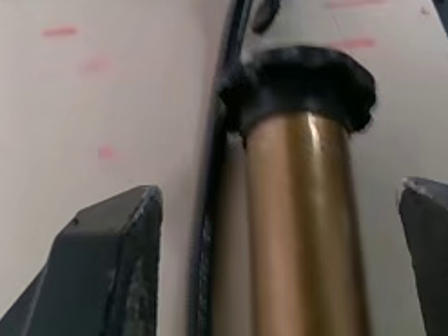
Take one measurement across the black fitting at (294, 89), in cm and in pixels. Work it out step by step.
Real size ≈ 4.6 cm
Edges: (218, 92), (374, 87)
Size in pixels = √((374 − 218)² + (92 − 87)²) = 156 px
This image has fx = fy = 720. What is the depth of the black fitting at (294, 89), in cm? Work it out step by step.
Distance from the camera = focal length × real size / size in pixels = 720 × 4.6 / 156 = 21.2 cm
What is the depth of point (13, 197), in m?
0.21
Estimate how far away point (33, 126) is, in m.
0.23
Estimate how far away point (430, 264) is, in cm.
9.5
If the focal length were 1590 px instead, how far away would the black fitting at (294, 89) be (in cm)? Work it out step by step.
Distance from the camera = focal length × real size / size in pixels = 1590 × 4.6 / 156 = 46.9 cm
